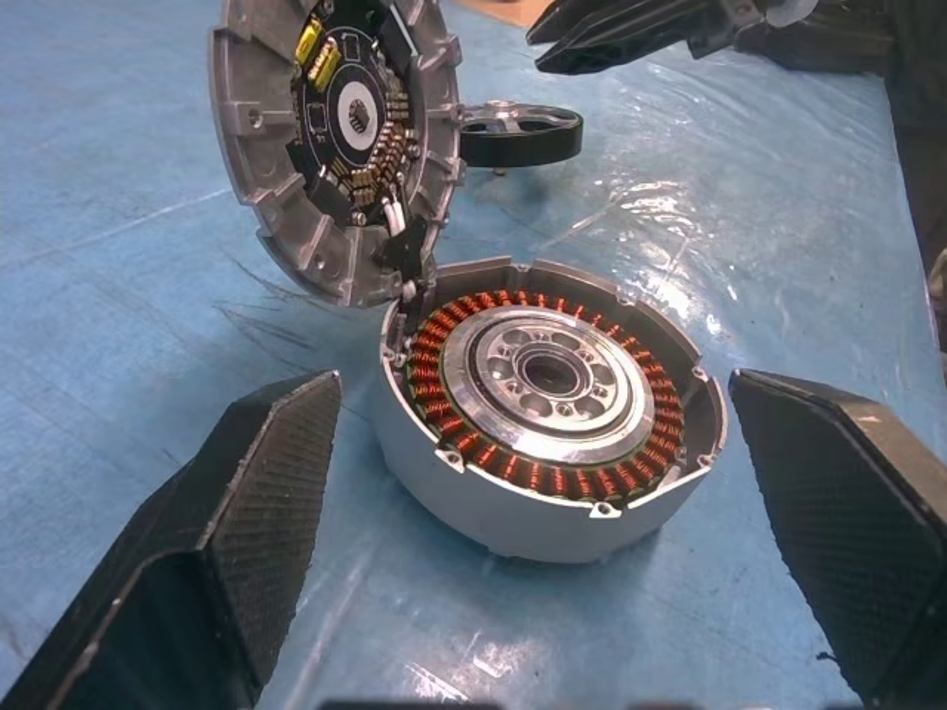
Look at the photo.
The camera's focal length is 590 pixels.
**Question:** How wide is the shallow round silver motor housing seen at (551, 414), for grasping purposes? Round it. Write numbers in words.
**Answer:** eight centimetres

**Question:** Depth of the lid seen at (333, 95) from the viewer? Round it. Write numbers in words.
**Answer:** thirteen centimetres

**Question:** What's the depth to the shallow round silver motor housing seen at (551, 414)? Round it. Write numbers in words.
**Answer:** fourteen centimetres

